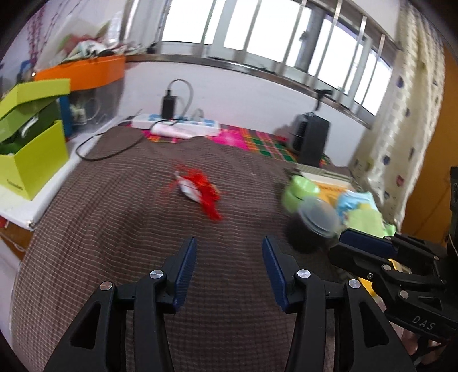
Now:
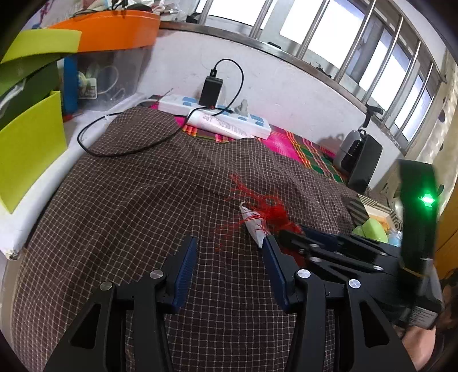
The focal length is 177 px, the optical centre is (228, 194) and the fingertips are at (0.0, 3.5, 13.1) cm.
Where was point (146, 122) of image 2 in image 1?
[121, 136]
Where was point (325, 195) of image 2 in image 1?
[261, 169]
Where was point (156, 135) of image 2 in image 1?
[128, 143]
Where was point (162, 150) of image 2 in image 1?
[130, 152]
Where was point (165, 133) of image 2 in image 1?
[133, 142]
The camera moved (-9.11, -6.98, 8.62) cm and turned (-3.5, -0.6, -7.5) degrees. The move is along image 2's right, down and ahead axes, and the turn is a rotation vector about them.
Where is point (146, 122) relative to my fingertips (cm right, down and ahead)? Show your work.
Same point in image 1: (121, 136)
Lens distortion: too large to triangulate
Estimated depth ≈ 24.9 cm
Right of the camera ≈ -13.3 cm
Down from the camera ≈ -11.8 cm
Offset = (right, down, depth) - fingertips = (-13.3, -11.8, 24.9) - (0.0, 3.5, 13.1) = (-13.3, -15.3, 11.8) cm
Between the fingers? no
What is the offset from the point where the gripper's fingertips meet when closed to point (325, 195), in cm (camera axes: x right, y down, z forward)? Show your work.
Same point in image 1: (261, 169)
Lens distortion: too large to triangulate
Estimated depth ≈ 29.2 cm
Right of the camera ≈ 17.9 cm
Down from the camera ≈ 0.2 cm
Offset = (right, down, depth) - fingertips = (17.9, 0.2, 29.2) - (0.0, 3.5, 13.1) = (17.9, -3.3, 16.1) cm
Between the fingers? no
